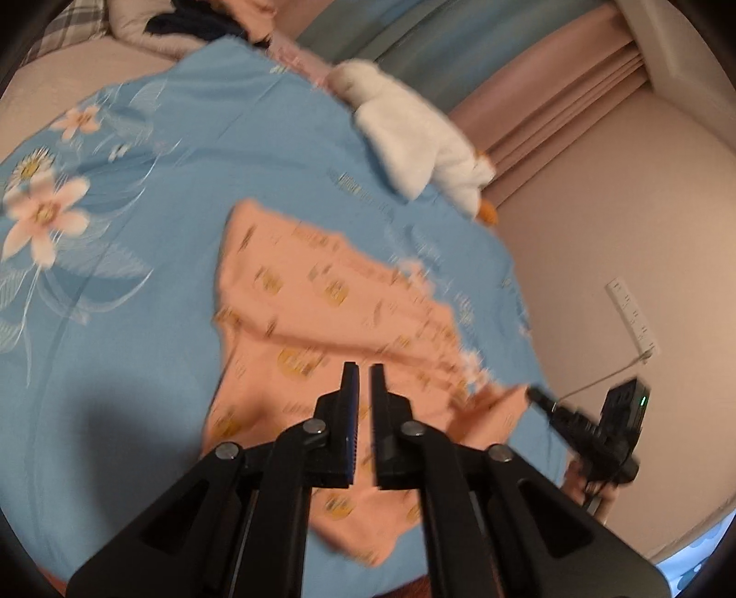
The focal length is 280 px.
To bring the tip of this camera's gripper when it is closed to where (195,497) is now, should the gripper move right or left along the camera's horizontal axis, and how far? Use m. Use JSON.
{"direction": "left", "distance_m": 0.045}

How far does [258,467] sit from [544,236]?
168.9cm

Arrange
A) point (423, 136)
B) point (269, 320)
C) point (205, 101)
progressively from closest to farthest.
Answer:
point (269, 320), point (205, 101), point (423, 136)

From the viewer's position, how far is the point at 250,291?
0.720 feet

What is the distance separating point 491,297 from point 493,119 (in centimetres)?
112.8

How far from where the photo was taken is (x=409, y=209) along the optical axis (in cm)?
64.7

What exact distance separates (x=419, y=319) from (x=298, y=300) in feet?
0.661

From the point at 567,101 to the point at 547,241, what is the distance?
2.958ft

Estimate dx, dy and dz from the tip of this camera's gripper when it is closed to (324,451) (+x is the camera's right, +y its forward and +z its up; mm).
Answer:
(-13, -57, -9)

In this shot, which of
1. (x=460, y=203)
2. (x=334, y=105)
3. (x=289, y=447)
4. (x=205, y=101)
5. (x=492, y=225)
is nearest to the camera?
(x=289, y=447)

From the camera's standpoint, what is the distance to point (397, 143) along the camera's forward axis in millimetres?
569

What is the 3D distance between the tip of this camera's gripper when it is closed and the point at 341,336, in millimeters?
137

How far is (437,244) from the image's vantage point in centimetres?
63.0

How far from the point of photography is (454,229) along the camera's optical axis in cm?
71.7

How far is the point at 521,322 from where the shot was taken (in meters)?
0.862

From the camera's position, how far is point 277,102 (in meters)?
0.441

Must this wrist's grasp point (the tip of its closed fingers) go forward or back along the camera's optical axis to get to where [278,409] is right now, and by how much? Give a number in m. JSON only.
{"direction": "forward", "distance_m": 0.061}

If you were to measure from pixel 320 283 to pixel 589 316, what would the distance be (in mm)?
1298

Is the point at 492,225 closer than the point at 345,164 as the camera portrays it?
No

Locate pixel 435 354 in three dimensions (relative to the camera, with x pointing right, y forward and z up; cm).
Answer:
(8.8, 36.5, -7.1)

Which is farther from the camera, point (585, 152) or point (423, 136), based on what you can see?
point (585, 152)

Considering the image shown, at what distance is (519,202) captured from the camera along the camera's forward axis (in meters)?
1.537

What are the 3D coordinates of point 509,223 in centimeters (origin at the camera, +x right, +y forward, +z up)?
(87.1, 156.1, 48.0)

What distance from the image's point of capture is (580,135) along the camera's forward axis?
1.198 m

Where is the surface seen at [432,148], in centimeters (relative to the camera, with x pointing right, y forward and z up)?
(15.1, 59.7, 36.5)

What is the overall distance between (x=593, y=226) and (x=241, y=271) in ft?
5.239
